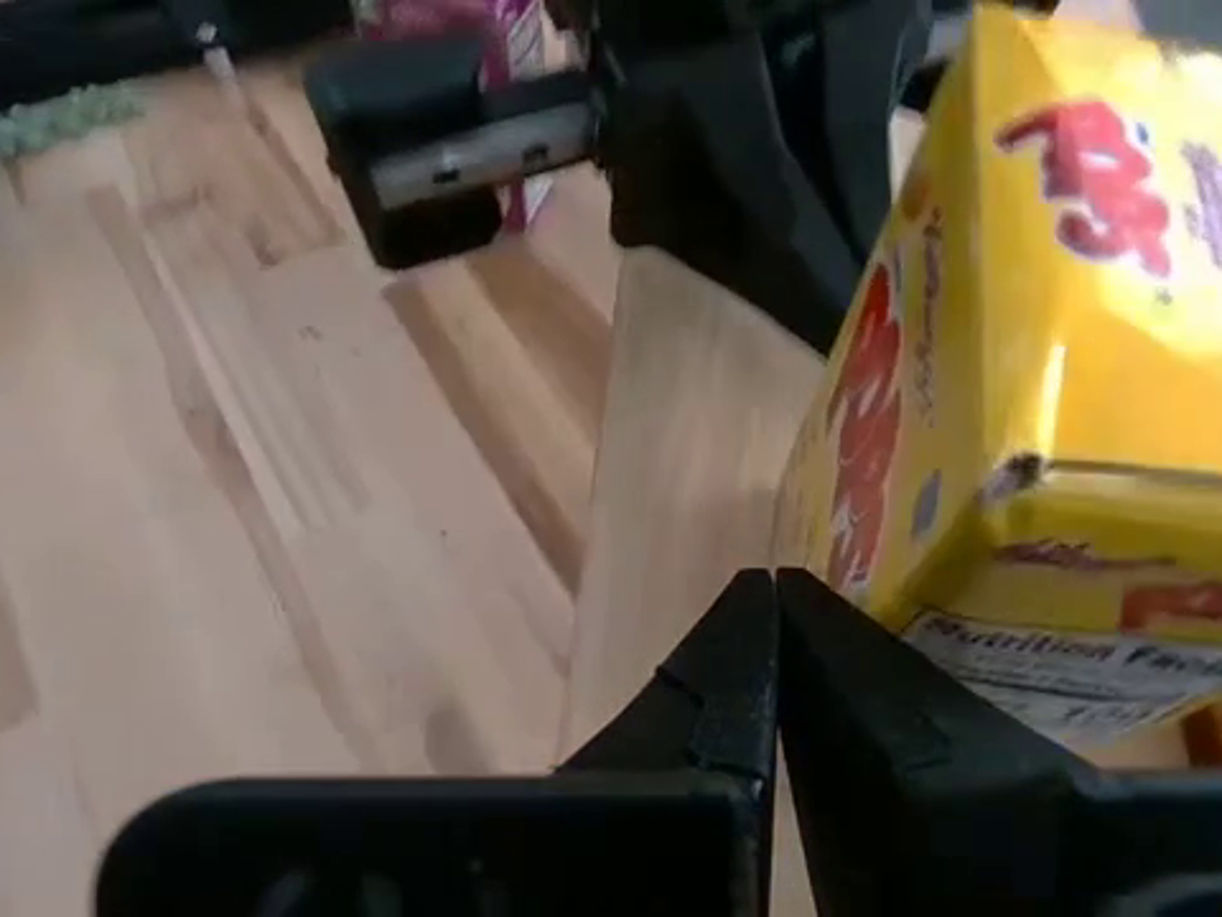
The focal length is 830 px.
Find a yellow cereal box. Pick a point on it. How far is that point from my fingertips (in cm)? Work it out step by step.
Where the fingertips would meet: pixel (783, 601), depth ≈ 10.9 cm
Yellow cereal box: pixel (1121, 495), depth ≈ 7.5 cm
Forward = object depth - fingertip depth = 7.5 - 10.9 = -3.4 cm
Right of the fingertips ≈ 2.7 cm
Down from the fingertips ≈ -1.5 cm
Distance = sqrt(forward^2 + right^2 + down^2) = sqrt((-3.4)^2 + 2.7^2 + (-1.5)^2) = 4.6 cm
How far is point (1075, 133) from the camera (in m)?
0.094
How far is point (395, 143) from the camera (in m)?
0.167
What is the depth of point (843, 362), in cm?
14.3
